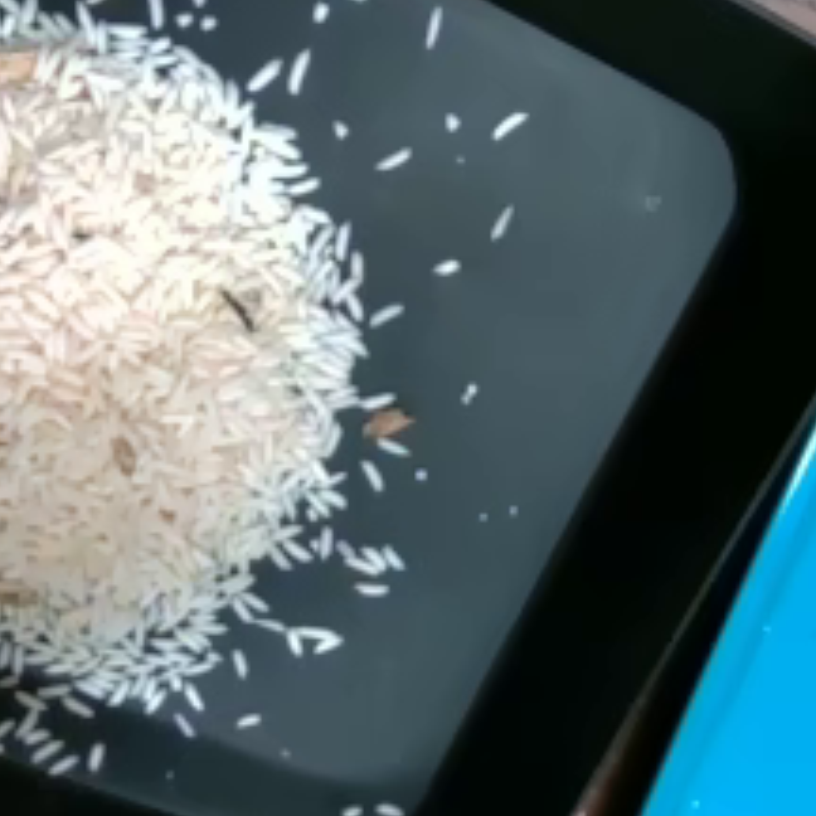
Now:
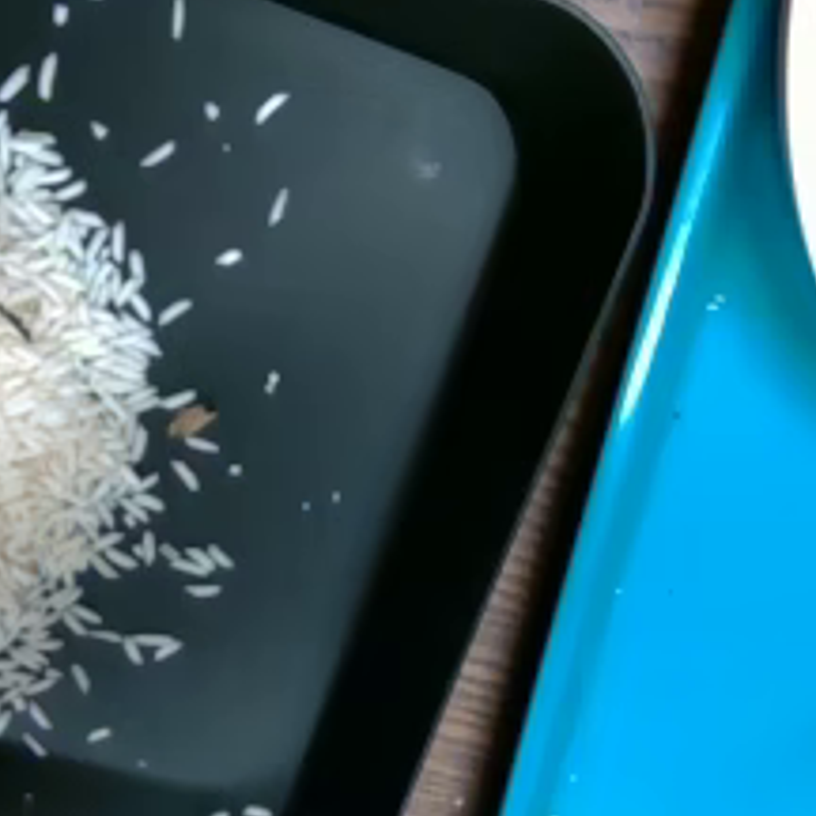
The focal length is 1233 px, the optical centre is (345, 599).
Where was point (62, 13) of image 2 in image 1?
[322, 11]
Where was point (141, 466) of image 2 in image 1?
[331, 463]
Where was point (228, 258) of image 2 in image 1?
[446, 268]
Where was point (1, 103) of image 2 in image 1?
[250, 94]
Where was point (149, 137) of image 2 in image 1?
[387, 142]
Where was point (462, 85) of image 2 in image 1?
[694, 121]
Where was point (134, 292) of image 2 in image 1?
[350, 292]
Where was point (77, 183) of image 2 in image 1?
[311, 179]
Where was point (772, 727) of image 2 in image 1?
out of view
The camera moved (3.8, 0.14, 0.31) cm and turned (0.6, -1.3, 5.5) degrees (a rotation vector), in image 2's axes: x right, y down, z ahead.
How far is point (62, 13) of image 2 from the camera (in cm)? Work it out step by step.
Same point in image 1: (322, 11)
Lens distortion: small
With the camera's turn undone = (322, 11) rotated by (-0.6, 1.3, -5.5) degrees = (295, 31)
Parallax in x = 295 − 62 = 233 px
Pixels from centre = 295 − 345 = -50 px
Depth = (focal length × move right − pixels from centre × move ahead) / parallax = (1233 × 3.8 − (-50) × 0.31) / 233 = (4685.4 − (-15.5)) / 233 = 4700.9 / 233 = 20.2 cm
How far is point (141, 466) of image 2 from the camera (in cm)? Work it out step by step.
Same point in image 1: (331, 463)
Lens distortion: small
With the camera's turn undone = (331, 463) rotated by (-0.6, 1.3, -5.5) degrees = (347, 477)
Parallax in x = 347 − 141 = 206 px
Pixels from centre = 347 − 345 = 2 px
Depth = (focal length × move right − pixels from centre × move ahead) / parallax = (1233 × 3.8 − 2 × 0.31) / 206 = (4685.4 − 0.62) / 206 = 4684.78 / 206 = 22.7 cm
